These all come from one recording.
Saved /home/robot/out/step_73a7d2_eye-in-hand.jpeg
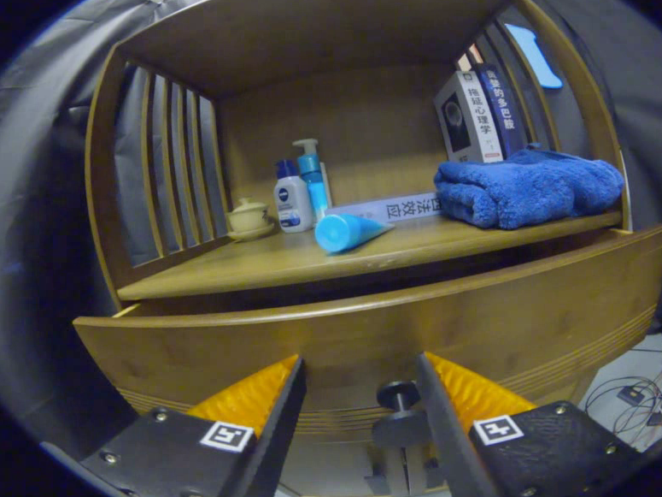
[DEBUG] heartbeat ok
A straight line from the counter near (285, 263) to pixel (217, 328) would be 0.097 m long.
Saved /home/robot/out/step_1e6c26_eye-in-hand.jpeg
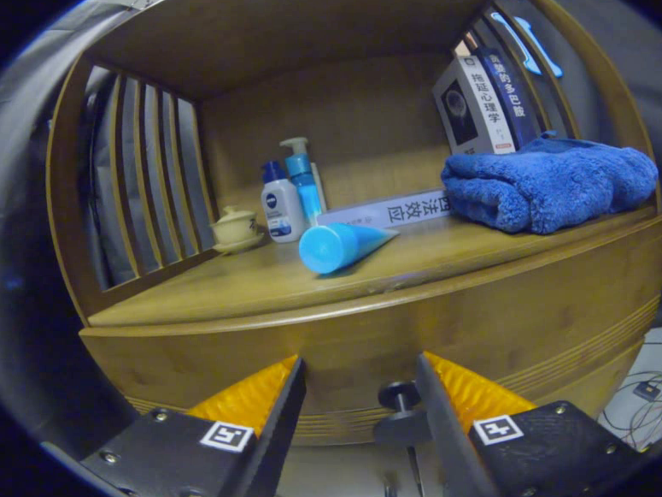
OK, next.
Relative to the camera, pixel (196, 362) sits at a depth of 0.147 m.
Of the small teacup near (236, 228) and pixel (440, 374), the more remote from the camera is the small teacup near (236, 228).
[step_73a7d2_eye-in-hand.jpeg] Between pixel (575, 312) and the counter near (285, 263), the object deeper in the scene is the counter near (285, 263).
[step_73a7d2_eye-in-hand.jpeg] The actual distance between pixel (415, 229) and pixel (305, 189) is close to 0.238 m.
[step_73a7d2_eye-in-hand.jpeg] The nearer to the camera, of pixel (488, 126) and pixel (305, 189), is pixel (488, 126).
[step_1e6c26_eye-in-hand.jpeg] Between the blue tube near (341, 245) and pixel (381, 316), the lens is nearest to pixel (381, 316).
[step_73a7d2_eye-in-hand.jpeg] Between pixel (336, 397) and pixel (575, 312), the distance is 0.166 m.
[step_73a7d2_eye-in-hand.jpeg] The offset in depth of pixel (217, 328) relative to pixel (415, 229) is -0.128 m.
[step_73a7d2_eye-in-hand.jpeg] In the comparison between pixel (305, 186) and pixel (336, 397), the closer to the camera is pixel (336, 397).
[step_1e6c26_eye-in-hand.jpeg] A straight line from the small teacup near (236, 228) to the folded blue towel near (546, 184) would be 0.392 m long.
